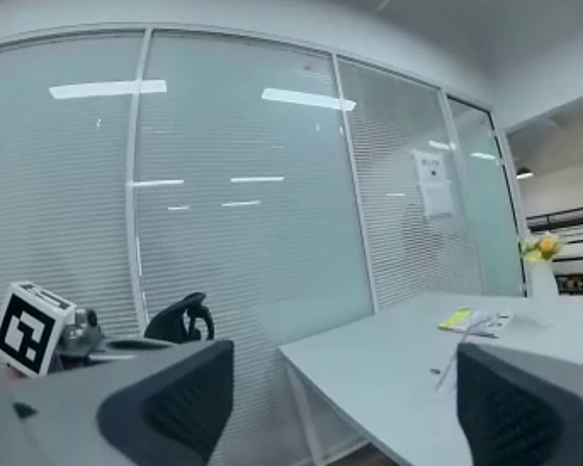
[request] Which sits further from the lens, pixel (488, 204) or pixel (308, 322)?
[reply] pixel (488, 204)
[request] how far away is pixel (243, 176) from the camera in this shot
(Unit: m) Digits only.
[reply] 1.20
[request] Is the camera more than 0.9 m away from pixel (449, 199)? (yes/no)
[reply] yes
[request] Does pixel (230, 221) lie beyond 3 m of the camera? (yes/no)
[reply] no
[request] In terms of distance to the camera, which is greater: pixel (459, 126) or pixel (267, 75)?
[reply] pixel (459, 126)
